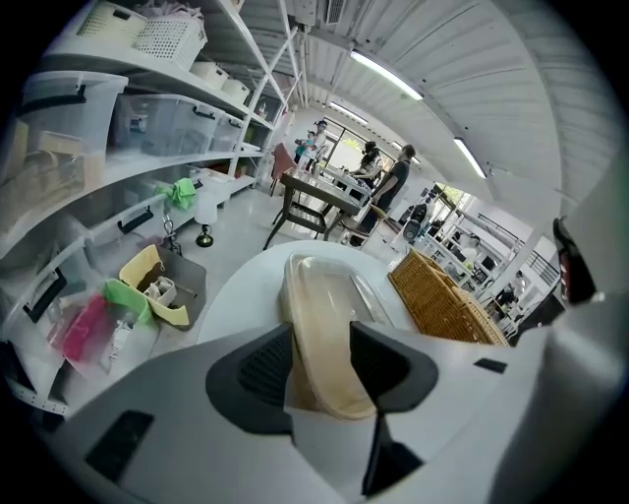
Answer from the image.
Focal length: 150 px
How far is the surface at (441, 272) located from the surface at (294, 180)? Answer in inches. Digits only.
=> 36.3
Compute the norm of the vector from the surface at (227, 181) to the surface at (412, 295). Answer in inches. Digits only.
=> 55.1
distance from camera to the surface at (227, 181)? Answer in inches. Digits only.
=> 41.6
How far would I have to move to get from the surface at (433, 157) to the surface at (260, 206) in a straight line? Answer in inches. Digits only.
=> 189.9
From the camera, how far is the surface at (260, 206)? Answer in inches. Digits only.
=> 73.1
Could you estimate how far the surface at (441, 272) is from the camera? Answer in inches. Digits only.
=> 12.2
